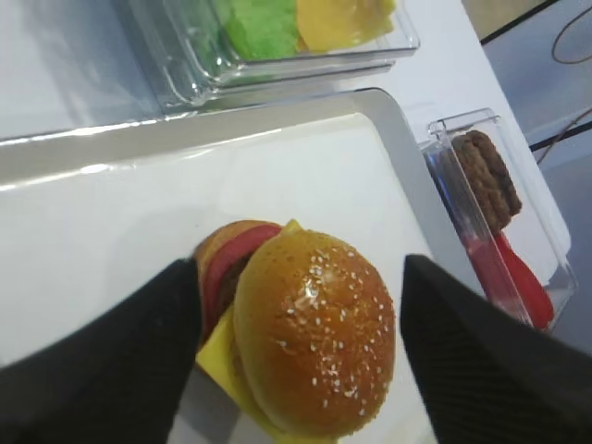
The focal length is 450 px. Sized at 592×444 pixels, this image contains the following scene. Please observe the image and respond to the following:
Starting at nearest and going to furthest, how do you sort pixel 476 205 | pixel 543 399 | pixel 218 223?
pixel 543 399, pixel 218 223, pixel 476 205

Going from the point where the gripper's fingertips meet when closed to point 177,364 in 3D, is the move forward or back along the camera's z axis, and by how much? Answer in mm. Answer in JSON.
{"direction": "back", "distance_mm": 19}

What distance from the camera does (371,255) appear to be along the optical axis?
328 mm

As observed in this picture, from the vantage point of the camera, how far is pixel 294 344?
17.0 cm

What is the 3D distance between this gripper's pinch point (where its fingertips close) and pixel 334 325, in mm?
61

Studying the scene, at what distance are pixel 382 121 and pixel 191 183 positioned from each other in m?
0.191

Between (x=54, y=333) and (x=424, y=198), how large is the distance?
28.3 centimetres

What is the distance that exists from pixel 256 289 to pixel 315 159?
156 mm

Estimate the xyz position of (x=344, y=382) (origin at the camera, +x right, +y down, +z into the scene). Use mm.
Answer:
(18, 68, 170)

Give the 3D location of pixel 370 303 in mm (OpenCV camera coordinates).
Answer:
(31, 43, 191)

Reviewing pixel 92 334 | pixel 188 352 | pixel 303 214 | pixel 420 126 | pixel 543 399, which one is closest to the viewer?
pixel 543 399

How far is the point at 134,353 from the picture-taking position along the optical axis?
0.077 meters

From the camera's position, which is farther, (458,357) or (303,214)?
(303,214)

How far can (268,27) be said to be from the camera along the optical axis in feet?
0.867

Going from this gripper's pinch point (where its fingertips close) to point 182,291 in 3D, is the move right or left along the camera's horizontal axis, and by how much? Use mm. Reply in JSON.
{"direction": "left", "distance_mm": 27}

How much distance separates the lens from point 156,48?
0.212 m

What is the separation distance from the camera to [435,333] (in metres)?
0.097

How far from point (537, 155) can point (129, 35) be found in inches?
39.73

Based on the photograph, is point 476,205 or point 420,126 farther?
point 420,126

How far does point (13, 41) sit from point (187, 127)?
0.085 meters

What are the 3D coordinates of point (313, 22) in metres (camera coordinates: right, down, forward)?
(0.010, -0.113, 0.290)

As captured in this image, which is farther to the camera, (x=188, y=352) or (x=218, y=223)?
(x=218, y=223)

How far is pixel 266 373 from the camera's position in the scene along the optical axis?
0.562 ft

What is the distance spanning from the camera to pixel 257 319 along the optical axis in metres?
0.177

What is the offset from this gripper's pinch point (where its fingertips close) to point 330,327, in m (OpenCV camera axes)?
(0.012, 0.021, 0.054)

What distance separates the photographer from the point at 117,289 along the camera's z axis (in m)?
0.204
